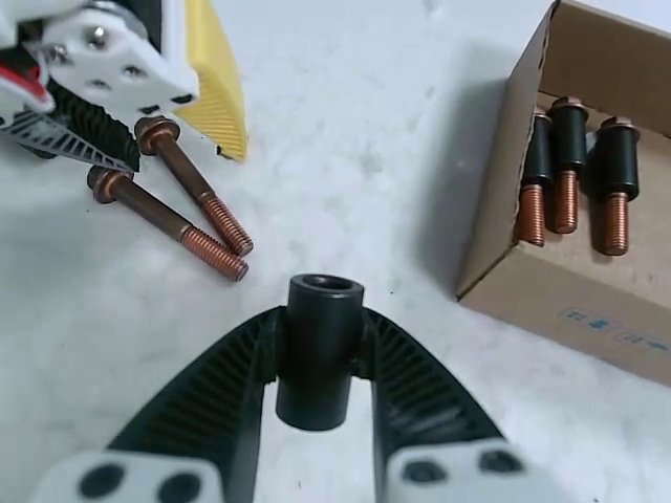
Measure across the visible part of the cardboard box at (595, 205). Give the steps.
Real span ≈ 13.7 cm
Edges: (562, 343), (640, 25)
Span in the image = √((640 − 562)² + (343 − 25)²) = 327 px
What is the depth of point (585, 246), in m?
0.203
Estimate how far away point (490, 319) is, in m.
0.184
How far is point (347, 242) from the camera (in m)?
0.198
